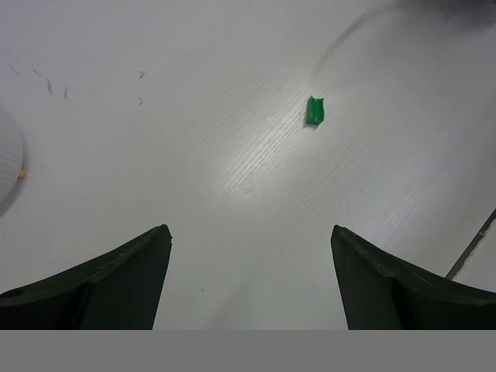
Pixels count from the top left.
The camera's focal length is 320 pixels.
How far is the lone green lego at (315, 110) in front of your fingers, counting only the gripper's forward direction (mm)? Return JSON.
{"value_mm": 235}
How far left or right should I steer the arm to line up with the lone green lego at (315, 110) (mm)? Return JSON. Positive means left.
{"left_mm": -69}
